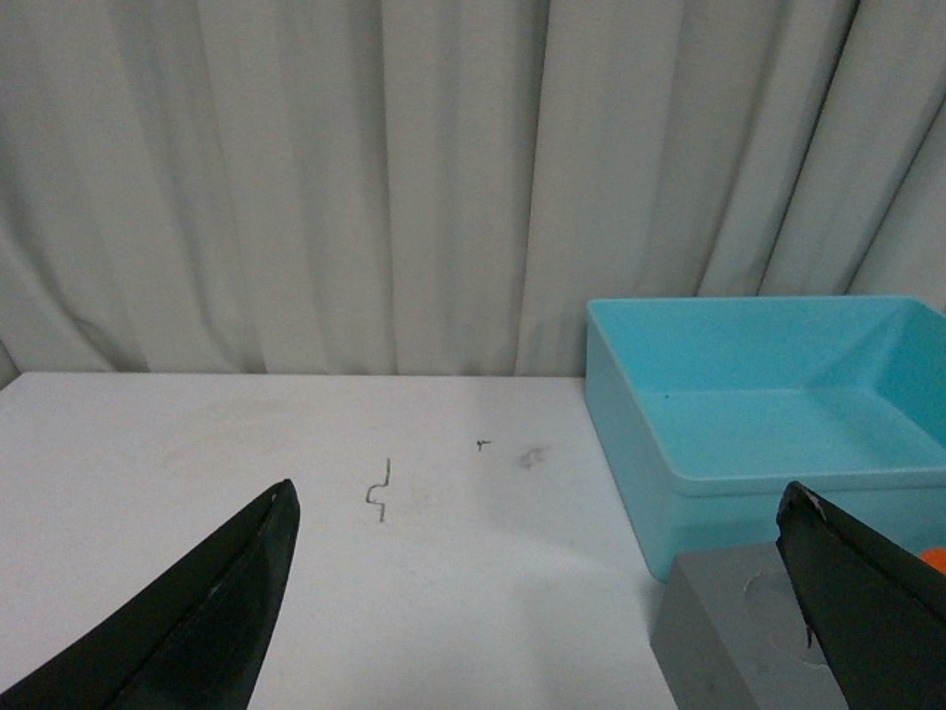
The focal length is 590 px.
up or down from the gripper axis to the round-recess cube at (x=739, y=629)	Down.
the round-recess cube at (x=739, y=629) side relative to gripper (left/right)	Right.
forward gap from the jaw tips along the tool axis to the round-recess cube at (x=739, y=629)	98 mm.
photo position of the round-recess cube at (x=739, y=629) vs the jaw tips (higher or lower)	Lower.
